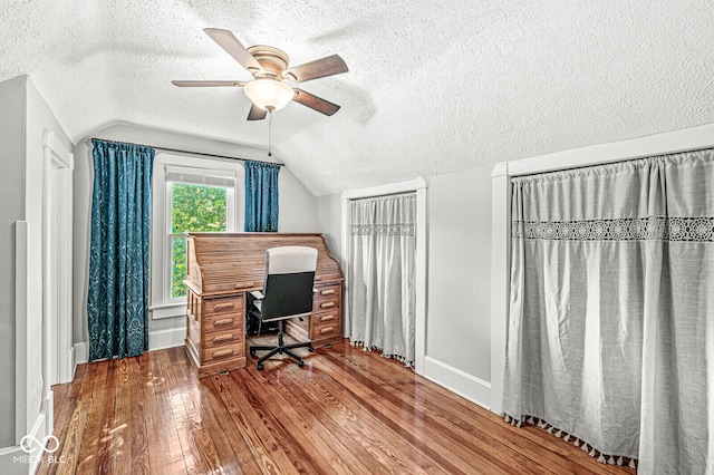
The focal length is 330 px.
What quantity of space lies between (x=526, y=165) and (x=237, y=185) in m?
3.18

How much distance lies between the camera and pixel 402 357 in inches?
132

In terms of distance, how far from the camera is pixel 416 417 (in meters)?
2.36

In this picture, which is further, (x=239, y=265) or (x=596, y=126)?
(x=239, y=265)

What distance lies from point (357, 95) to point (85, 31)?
1.61 m

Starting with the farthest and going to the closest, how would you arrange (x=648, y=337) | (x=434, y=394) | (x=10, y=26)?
(x=434, y=394) > (x=648, y=337) > (x=10, y=26)

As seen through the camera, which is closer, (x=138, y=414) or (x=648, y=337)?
(x=648, y=337)

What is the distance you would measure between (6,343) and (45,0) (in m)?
1.66

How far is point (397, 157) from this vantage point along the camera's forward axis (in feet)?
9.98

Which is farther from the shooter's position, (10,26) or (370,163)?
(370,163)

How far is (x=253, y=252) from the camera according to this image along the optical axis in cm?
358

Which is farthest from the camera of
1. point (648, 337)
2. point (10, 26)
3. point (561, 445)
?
point (561, 445)

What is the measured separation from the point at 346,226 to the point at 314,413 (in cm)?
221

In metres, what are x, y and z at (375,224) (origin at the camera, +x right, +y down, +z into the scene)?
(0.21, -0.14, 3.69)

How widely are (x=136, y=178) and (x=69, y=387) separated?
1973mm

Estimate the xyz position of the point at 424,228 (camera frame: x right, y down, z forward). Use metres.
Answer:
(0.63, -0.09, 3.06)

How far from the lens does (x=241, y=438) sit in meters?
2.10

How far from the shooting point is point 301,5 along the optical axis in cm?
156

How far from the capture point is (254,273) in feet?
11.1

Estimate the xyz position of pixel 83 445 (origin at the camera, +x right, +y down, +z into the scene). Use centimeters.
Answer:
(-169, 128, 202)

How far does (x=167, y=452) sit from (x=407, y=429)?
150 centimetres

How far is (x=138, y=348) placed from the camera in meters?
3.39

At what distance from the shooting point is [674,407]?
1694 millimetres
